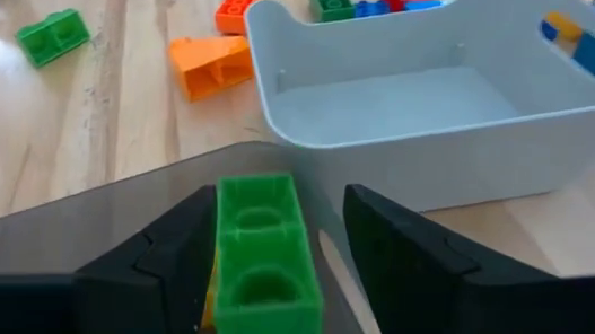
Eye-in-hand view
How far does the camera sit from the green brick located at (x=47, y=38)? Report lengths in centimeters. About 35.8 cm
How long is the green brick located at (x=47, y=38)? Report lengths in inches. About 2.5 in
